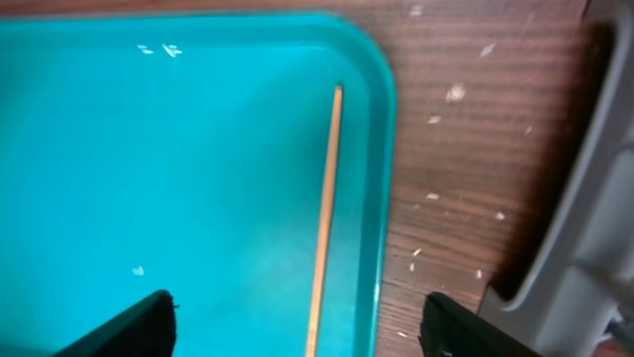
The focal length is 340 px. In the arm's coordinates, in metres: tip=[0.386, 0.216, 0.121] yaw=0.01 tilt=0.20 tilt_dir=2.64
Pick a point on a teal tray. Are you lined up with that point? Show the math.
Teal tray: at (148, 123)
Going straight down, the gripper lands at: (333, 178)
Error right in the image ≈ -0.125 m
Error up in the image ≈ 0.030 m
Image right, in the arm's axes = (cos(yaw), sin(yaw)) = (cos(0.01), sin(0.01)) = (1.000, 0.010)
Image up, in the arm's axes = (-sin(yaw), cos(yaw)) = (-0.010, 1.000)
Move = error right · image right + error up · image up = -0.125 · (1.000, 0.010) + 0.030 · (-0.010, 1.000) = (-0.125, 0.029) m
New position = tip + move = (0.386, 0.216) + (-0.125, 0.029) = (0.261, 0.245) m
Length of the move = √((-0.125)² + 0.029²) = 0.128 m
Lined up (within 0.02 m)? 0.128 ≥ 0.02, so no
